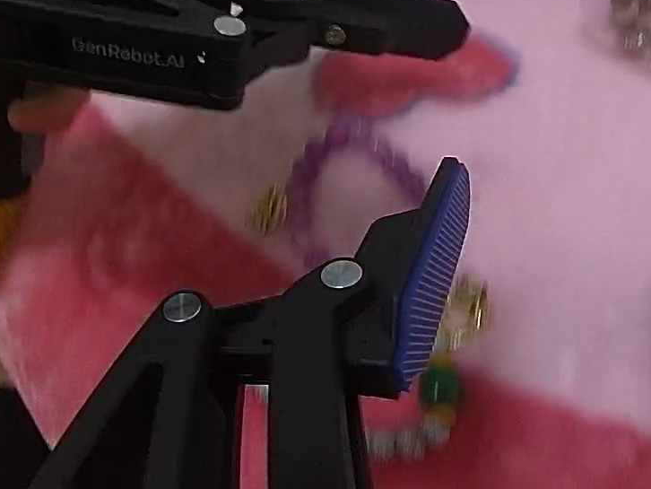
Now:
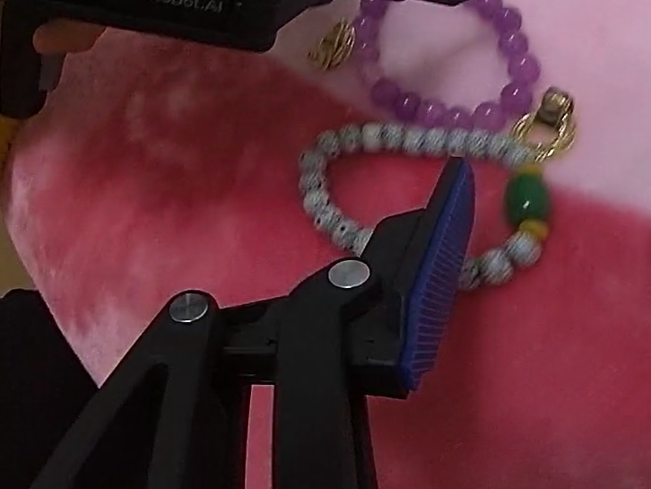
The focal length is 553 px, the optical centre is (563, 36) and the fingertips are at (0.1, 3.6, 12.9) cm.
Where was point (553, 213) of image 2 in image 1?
[463, 400]
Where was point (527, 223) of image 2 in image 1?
[438, 407]
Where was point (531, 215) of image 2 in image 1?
[442, 401]
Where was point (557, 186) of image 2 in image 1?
[468, 374]
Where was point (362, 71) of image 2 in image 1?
[295, 239]
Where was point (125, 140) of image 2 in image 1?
[88, 281]
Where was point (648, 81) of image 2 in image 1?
[567, 263]
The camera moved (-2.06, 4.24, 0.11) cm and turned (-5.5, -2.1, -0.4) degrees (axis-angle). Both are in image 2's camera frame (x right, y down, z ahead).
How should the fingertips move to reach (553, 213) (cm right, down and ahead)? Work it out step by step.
Same point in image 1: (463, 400)
Lens distortion: too large to triangulate
Estimated depth ≈ 14.1 cm
Right of the camera ≈ -0.2 cm
Down from the camera ≈ 4.7 cm
Offset = (right, down, depth) - fingertips = (-0.2, 4.7, 14.1) - (0.1, 3.6, 12.9) = (-0.3, 1.1, 1.2) cm
Between the fingers? maybe
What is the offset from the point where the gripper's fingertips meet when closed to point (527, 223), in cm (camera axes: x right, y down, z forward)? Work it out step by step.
Same point in image 1: (438, 407)
Lens distortion: too large to triangulate
Estimated depth ≈ 13.2 cm
Right of the camera ≈ -0.9 cm
Down from the camera ≈ 4.7 cm
Offset = (right, down, depth) - fingertips = (-0.9, 4.7, 13.2) - (0.1, 3.6, 12.9) = (-1.0, 1.1, 0.3) cm
Between the fingers? maybe
